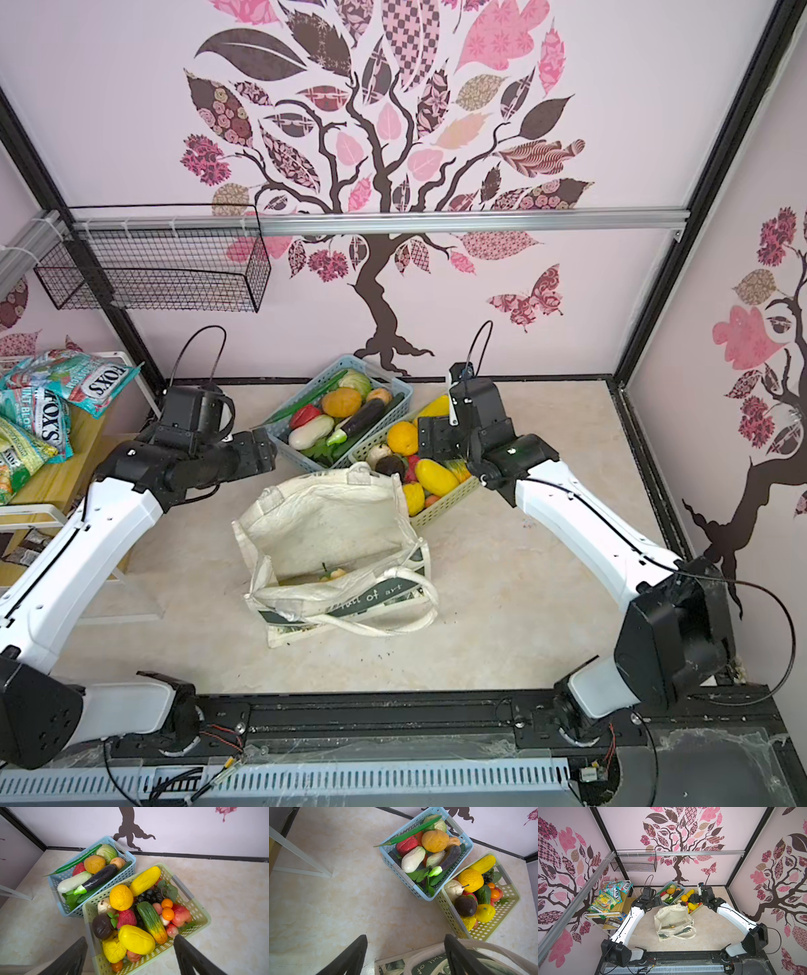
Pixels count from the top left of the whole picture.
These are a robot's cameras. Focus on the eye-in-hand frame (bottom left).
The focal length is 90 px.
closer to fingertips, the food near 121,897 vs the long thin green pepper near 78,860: food
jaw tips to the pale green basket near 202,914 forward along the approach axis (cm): 12
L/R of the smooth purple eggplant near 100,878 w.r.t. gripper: left
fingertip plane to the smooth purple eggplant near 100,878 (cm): 23
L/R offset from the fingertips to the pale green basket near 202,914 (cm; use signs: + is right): 18
